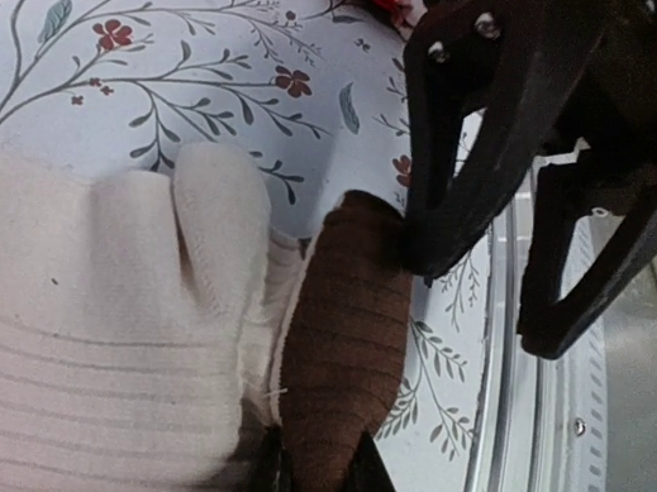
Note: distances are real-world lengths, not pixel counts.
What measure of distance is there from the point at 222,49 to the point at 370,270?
10.5 centimetres

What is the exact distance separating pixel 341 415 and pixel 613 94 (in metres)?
0.114

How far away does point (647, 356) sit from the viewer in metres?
0.301

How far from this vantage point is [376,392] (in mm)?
92

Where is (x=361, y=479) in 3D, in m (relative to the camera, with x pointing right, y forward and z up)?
(0.006, 0.072, -0.043)

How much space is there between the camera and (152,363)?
0.264 feet

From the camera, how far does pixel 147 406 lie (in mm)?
78

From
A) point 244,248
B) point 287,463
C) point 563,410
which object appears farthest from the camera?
point 563,410

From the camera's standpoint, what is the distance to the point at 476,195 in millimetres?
85

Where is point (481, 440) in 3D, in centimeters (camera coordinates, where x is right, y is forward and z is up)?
(5.9, 14.7, -7.5)

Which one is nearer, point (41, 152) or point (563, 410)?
point (41, 152)

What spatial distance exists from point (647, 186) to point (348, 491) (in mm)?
116

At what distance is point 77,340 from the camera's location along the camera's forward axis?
0.078m

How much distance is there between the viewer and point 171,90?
5.07 inches

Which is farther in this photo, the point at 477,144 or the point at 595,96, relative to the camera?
the point at 595,96

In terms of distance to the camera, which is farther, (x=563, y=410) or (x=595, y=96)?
(x=563, y=410)

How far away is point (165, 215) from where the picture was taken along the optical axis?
0.300 ft

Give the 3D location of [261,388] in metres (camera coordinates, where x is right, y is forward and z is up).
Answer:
(-0.014, 0.090, -0.031)

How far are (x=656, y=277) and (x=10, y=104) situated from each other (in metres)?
0.591

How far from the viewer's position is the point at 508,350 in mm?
177

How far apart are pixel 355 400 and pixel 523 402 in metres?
0.121

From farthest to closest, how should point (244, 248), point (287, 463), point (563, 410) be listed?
point (563, 410) → point (244, 248) → point (287, 463)

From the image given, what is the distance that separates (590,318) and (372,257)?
6.4 cm
